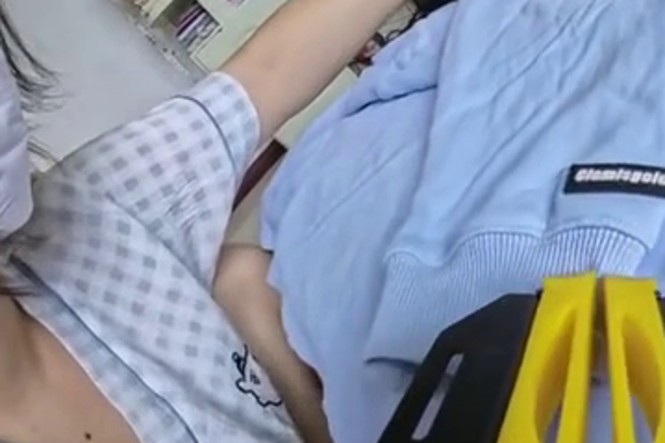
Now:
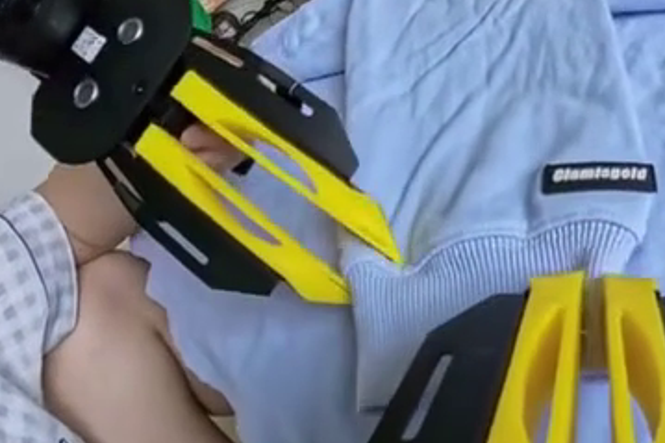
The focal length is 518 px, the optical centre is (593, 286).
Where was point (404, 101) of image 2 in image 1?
[484, 110]
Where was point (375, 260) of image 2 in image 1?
moved
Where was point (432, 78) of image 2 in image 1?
[516, 85]
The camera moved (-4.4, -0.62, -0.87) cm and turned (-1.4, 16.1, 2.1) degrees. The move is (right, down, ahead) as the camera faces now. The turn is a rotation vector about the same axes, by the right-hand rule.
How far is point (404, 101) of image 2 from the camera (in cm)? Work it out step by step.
Match in image 1: (484, 110)
Lens distortion: too large to triangulate
Depth by eye ~ 30.9 cm
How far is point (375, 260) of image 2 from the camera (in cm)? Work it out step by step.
Match in image 1: it moved, so can't triangulate
Depth by eye ~ 22.0 cm
